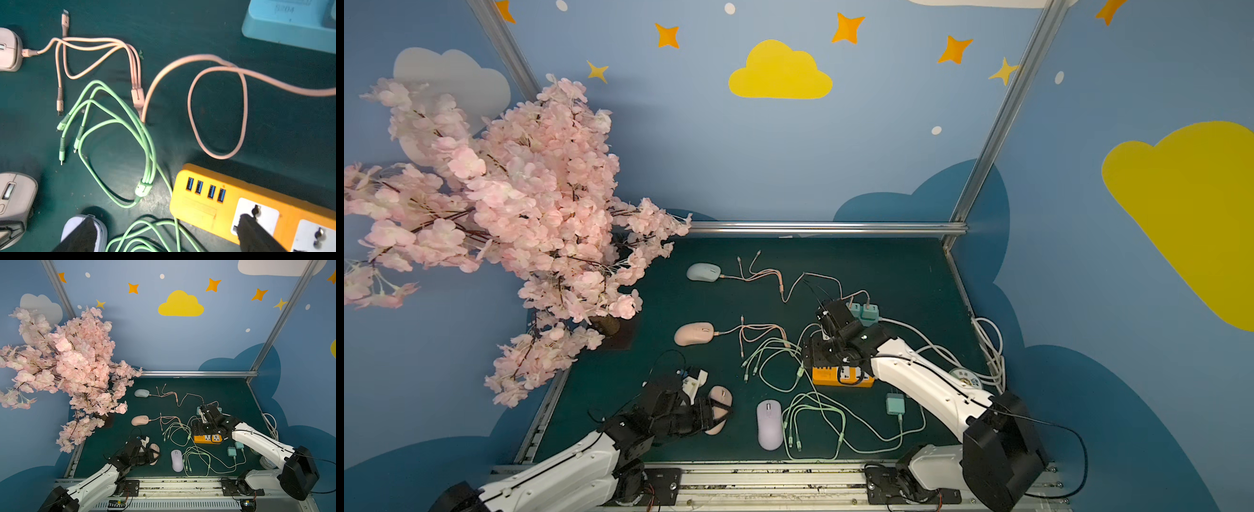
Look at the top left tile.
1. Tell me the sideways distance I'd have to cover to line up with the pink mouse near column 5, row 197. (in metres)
From here, 0.209 metres to the left.
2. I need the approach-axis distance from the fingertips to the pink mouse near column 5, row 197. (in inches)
Roughly 3.7 inches.
